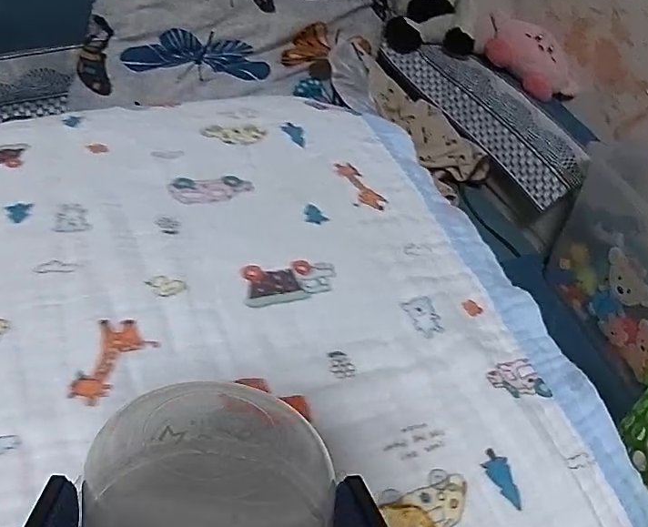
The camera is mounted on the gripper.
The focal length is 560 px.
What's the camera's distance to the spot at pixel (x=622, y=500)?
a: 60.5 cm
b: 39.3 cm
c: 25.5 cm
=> c
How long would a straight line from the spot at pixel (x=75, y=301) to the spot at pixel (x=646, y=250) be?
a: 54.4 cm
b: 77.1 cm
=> b
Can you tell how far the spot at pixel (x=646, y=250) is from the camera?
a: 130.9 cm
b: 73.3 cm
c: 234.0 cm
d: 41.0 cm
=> b
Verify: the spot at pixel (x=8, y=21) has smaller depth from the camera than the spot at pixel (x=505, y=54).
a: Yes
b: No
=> a
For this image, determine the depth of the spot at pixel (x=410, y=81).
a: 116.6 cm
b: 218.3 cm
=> a
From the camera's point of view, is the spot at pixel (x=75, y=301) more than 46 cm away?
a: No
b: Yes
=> a
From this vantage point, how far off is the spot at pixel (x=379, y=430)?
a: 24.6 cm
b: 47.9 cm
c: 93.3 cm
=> a
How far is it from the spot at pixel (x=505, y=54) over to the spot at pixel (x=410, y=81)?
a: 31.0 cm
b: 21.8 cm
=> b
